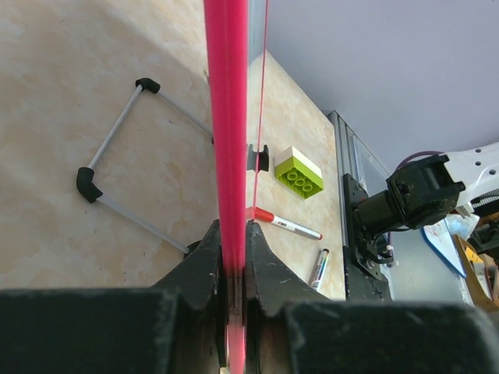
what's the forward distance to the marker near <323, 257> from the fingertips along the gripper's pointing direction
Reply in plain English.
121 mm ahead.

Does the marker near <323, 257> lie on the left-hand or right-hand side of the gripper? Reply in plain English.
Hmm, right.

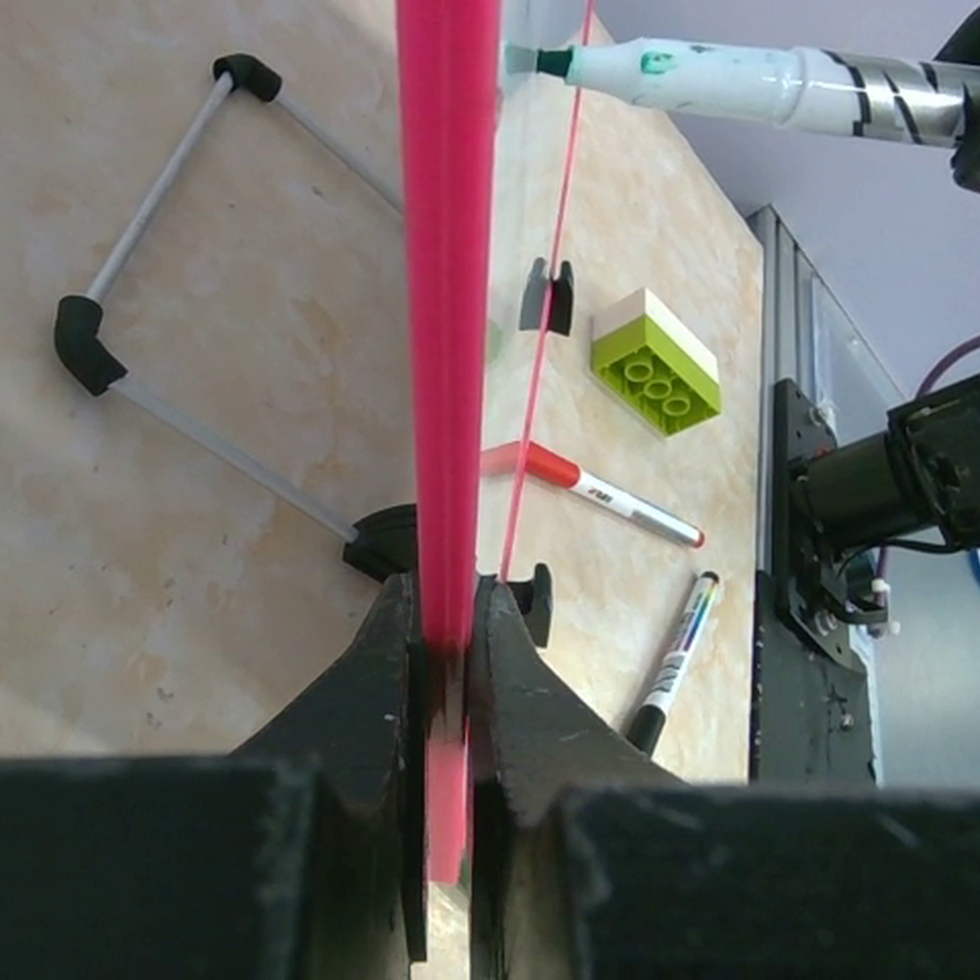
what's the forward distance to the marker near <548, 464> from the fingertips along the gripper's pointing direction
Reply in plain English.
155 mm ahead.

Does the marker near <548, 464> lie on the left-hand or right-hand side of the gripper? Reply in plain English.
Hmm, right.

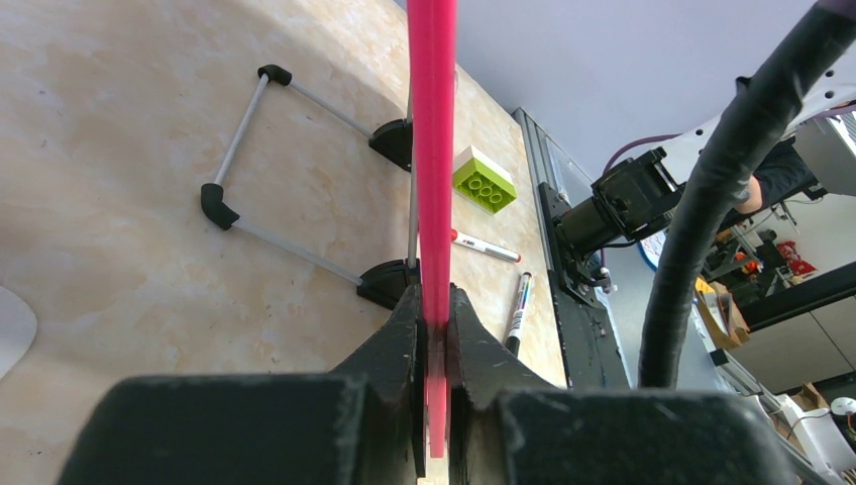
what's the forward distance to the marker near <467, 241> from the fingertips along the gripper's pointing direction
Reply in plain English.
171 mm ahead.

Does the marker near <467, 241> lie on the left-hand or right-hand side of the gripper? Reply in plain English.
Hmm, right.

